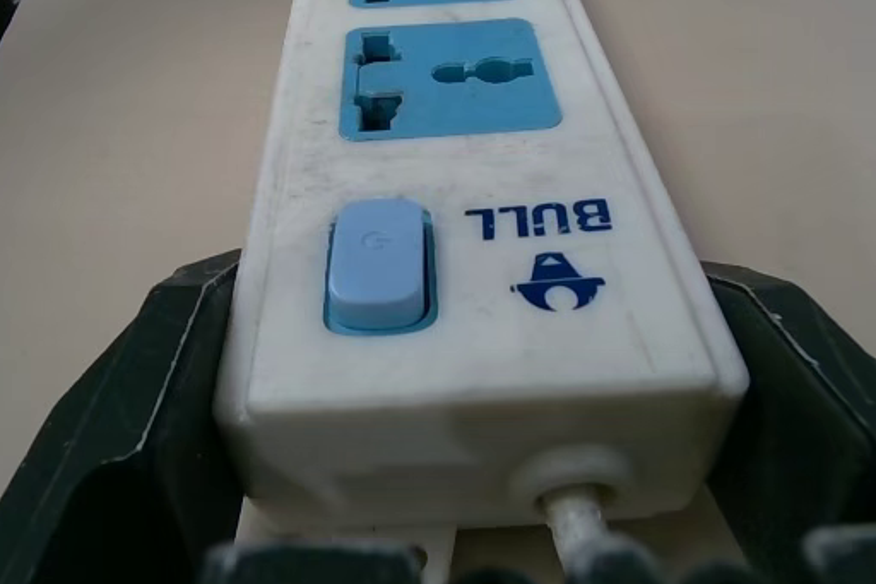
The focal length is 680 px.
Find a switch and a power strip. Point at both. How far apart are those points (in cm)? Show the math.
Switch: at (377, 244), depth ≈ 7.4 cm
Power strip: at (479, 329), depth ≈ 7.0 cm
Difference across the image ≈ 1.4 cm
Depth difference = 7.4 - 7.0 = 0.4 cm
Distance = sqrt(difference across the image^2 + depth difference^2) = sqrt(1.4^2 + 0.4^2) = 1.5 cm
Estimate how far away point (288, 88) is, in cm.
10.7
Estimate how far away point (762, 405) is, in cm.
6.8
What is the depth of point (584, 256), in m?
0.076
